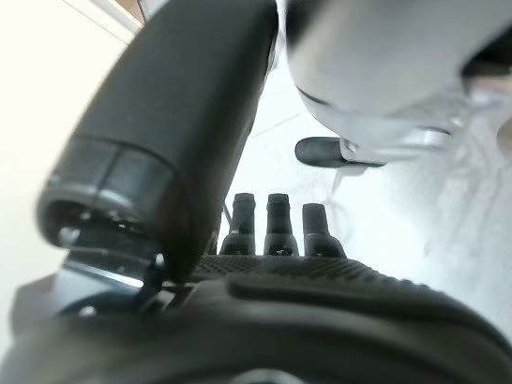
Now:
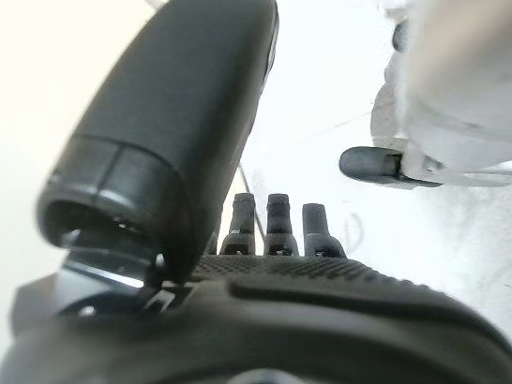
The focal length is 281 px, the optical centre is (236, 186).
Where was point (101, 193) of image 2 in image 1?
on the gripper
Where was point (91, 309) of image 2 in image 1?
on the gripper
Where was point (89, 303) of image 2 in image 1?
on the gripper
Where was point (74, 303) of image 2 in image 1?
on the gripper
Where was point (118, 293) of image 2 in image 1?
on the gripper
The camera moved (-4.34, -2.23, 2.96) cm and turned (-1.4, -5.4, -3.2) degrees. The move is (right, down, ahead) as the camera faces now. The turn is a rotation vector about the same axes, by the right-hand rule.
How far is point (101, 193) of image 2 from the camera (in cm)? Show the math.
Same point in image 1: it moves with the camera, so can't triangulate
Depth ≈ 4.8 cm
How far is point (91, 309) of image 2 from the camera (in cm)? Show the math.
Same point in image 1: it moves with the camera, so can't triangulate
Depth ≈ 5.7 cm
